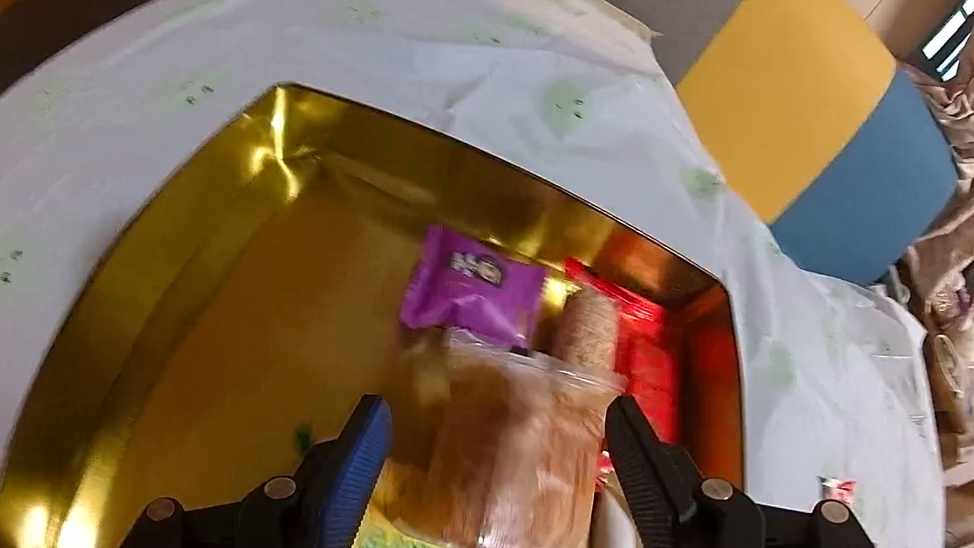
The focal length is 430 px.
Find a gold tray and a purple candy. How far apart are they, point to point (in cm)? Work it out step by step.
Gold tray: at (234, 323), depth: about 16.6 cm
Purple candy: at (465, 285), depth: about 17.8 cm
Offset across the image: about 10.4 cm
Depth offset = 17.8 - 16.6 = 1.2 cm
Straight-line distance = sqrt(offset across the image^2 + depth offset^2) = sqrt(10.4^2 + 1.2^2) = 10.5 cm
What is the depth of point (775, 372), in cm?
29.0
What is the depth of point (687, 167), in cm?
37.0
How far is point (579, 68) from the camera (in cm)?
36.0
